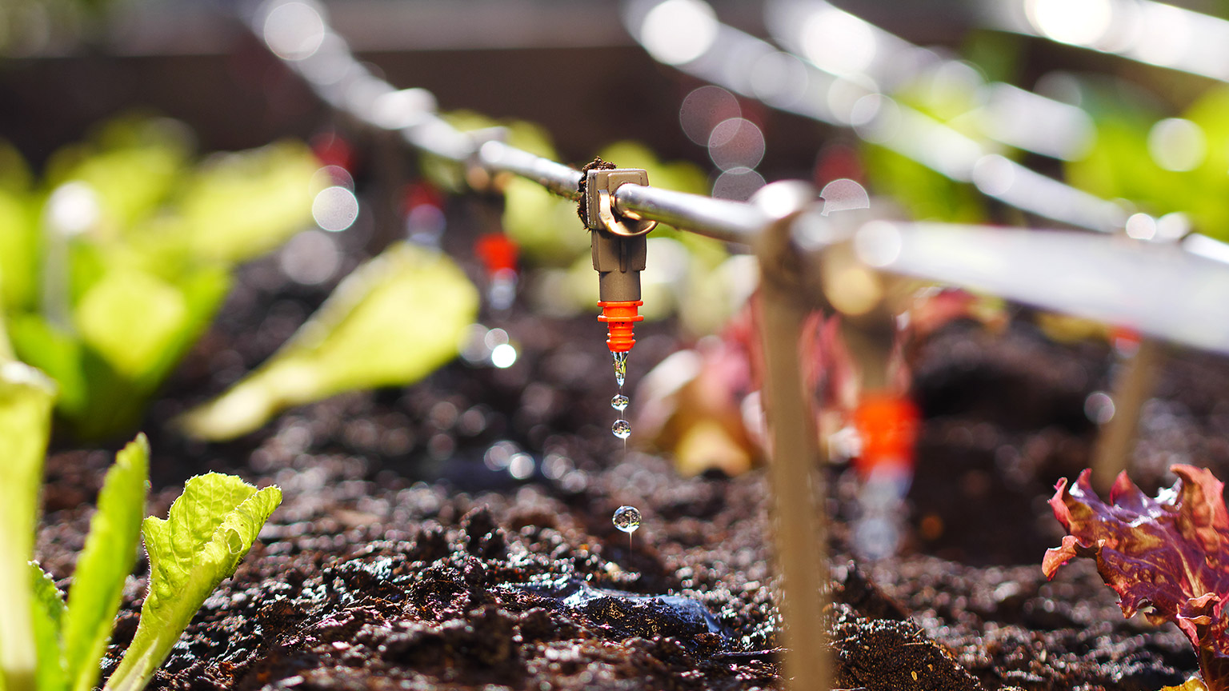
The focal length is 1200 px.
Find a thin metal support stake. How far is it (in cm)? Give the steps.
Position in the image: (1125, 412)
Opposite edges: (1098, 491), (1149, 337)
Apparent size = √((1149 - 1098)² + (491 - 337)²) = 162 px
Physical size ≈ 4.1 cm
Distance from the camera = focal length × physical size / apparent size = 1200 × 4.1 / 162 = 30.4 cm
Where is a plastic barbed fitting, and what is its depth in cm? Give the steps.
Position in the image: (616, 249)
Opposite edges: (609, 169), (623, 350)
Apparent size = √((623 - 609)² + (350 - 169)²) = 182 px
Physical size ≈ 3.0 cm
Distance from the camera = focal length × physical size / apparent size = 1200 × 3.0 / 182 = 19.8 cm
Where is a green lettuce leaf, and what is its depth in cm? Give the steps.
Position in the image: (354, 341)
Opposite edges: (192, 434), (465, 277)
Apparent size = √((465 - 192)² + (434 - 277)²) = 315 px
Physical size ≈ 8.6 cm
Distance from the camera = focal length × physical size / apparent size = 1200 × 8.6 / 315 = 32.8 cm
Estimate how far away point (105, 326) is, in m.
0.325
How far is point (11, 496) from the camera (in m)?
0.191
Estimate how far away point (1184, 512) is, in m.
0.205
